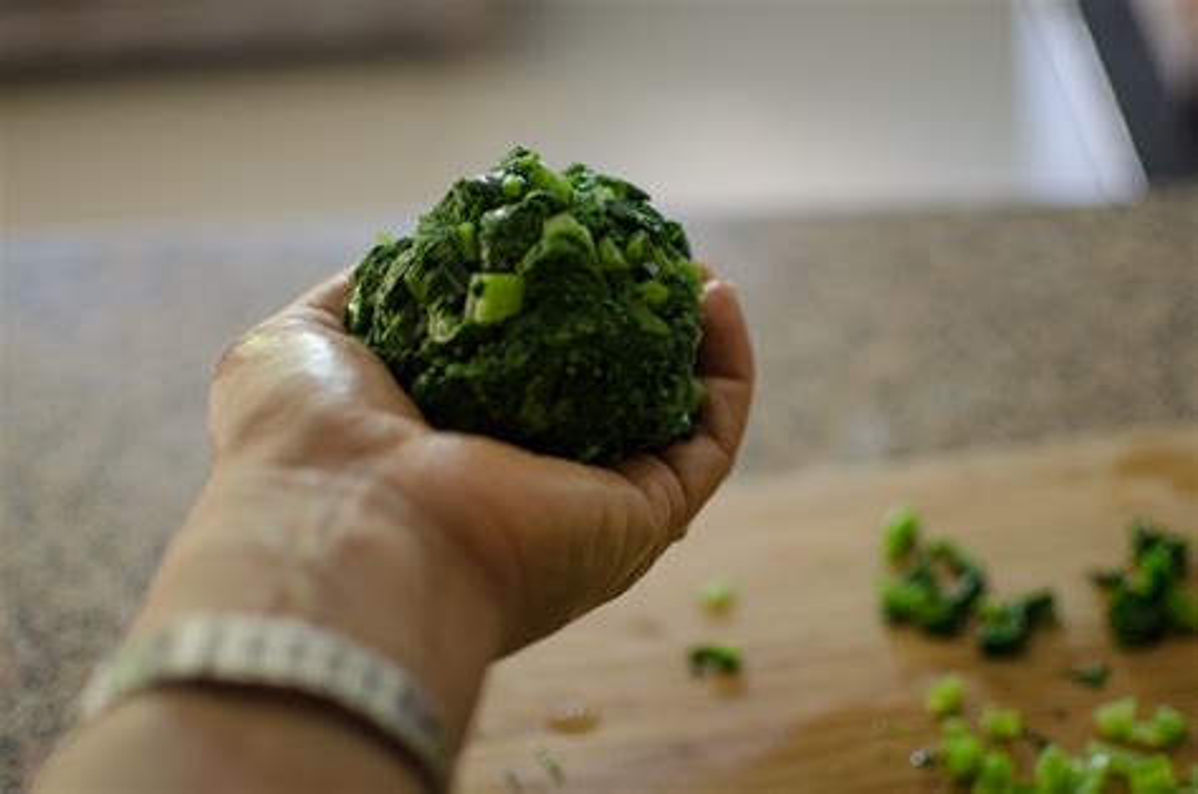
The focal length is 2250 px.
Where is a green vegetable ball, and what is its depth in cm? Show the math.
Pixel: (539, 312)
Opposite edges: (360, 264), (696, 355)
Apparent size = √((696 − 360)² + (355 − 264)²) = 348 px
Physical size ≈ 6.8 cm
Depth = focal length × physical size / apparent size = 2250 × 6.8 / 348 = 44.0 cm
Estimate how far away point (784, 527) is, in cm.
59.9
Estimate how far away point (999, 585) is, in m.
0.586
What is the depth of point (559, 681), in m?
0.549
